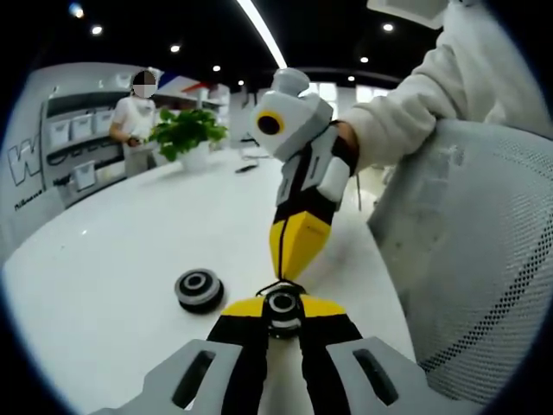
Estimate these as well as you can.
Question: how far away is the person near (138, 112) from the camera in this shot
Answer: About 96.6 cm from the camera.

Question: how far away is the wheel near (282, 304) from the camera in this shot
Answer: About 12.1 cm from the camera.

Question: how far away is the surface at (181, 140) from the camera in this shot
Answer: About 63.3 cm from the camera.

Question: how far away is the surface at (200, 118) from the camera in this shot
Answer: About 64.3 cm from the camera.

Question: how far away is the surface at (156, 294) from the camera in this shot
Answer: About 14.0 cm from the camera.

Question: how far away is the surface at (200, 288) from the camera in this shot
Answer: About 13.1 cm from the camera.

